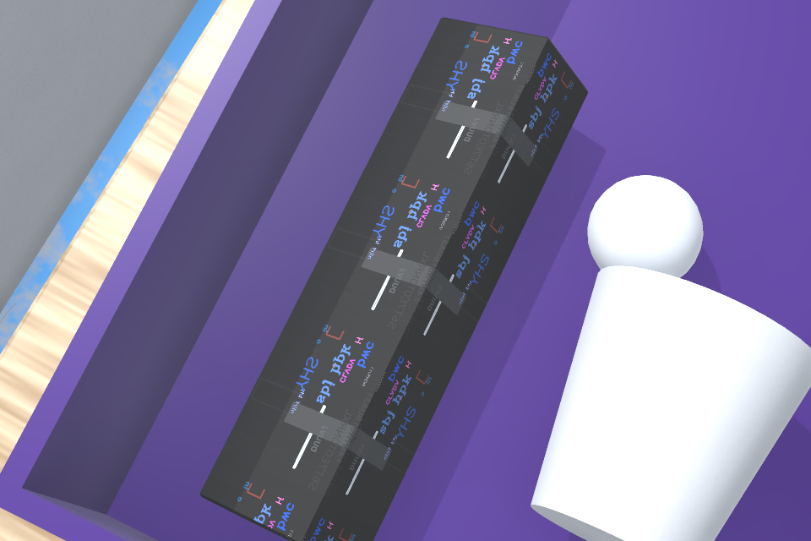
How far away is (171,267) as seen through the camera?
18.05 inches

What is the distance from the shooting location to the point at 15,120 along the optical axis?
3.669 feet

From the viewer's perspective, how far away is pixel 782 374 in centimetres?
46.7

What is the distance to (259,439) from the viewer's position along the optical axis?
19.41 inches

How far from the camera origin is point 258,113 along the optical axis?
0.476m

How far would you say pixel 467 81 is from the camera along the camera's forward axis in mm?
514

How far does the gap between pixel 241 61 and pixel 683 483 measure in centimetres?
18.3

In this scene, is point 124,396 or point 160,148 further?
point 160,148

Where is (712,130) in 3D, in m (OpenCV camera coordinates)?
(0.113, -0.051, 0.555)

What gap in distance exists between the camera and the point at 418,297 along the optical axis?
19.14 inches

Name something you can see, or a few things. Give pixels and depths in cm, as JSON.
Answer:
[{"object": "ball", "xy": [645, 226], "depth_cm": 50.6}]

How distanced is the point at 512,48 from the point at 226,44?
118 mm

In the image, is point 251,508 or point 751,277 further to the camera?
point 751,277

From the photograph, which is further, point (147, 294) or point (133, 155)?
point (133, 155)

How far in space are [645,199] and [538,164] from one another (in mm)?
39

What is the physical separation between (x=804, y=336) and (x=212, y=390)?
21.1 centimetres

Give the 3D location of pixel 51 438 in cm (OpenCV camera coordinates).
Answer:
(-9.8, 4.6, 41.6)

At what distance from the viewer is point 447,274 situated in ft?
1.620
